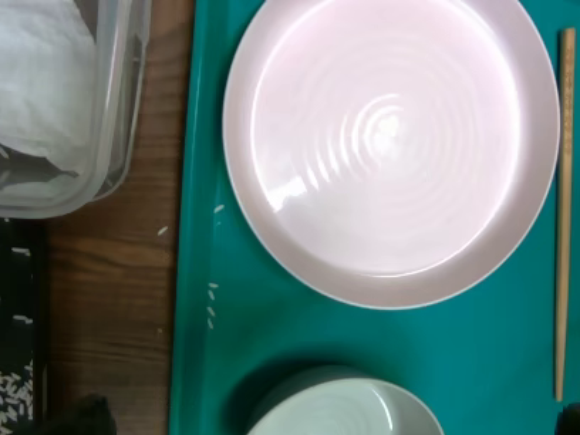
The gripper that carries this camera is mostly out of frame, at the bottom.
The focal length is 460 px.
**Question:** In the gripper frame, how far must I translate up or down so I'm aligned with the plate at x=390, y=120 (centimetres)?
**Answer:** up: 2.8cm

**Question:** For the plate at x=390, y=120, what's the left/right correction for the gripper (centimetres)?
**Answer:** right: 3.0cm

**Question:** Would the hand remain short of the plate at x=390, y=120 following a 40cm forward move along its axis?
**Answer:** no

